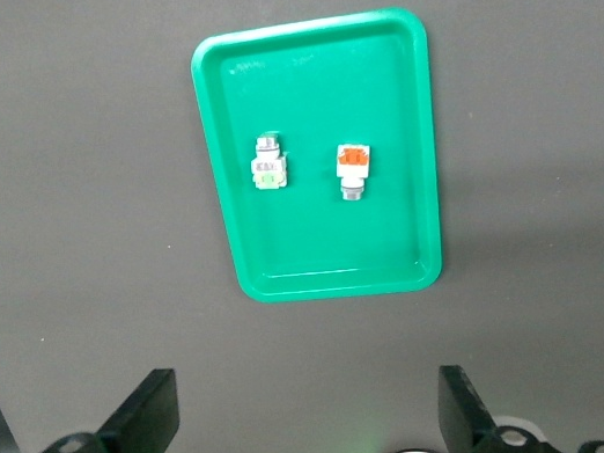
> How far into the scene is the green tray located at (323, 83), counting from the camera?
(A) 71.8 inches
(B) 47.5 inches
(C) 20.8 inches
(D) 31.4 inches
(C)
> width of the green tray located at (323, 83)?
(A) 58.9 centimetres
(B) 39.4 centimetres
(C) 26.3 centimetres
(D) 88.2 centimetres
(C)
